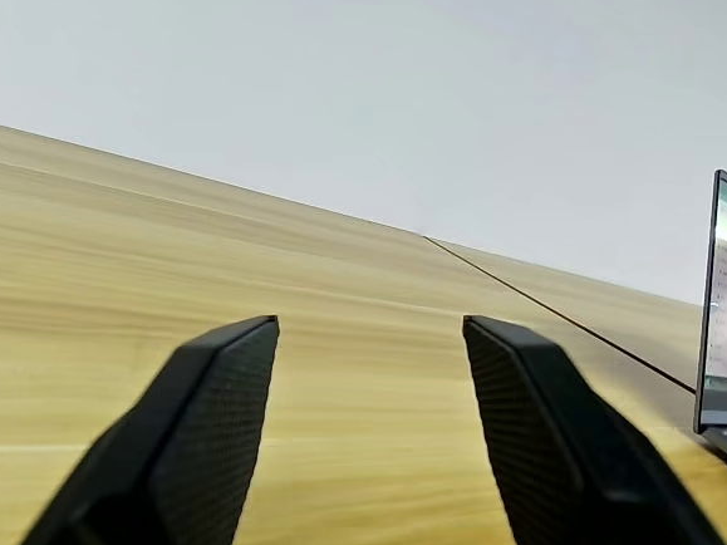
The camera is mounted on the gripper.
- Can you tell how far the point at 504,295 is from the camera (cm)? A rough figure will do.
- About 50 centimetres
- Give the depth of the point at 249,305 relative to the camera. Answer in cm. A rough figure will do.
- About 27 centimetres
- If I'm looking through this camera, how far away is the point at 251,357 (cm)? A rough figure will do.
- About 8 centimetres
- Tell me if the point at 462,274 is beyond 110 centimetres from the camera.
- No
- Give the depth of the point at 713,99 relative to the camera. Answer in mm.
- About 674 millimetres
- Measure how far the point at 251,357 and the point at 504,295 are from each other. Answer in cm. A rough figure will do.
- About 46 centimetres
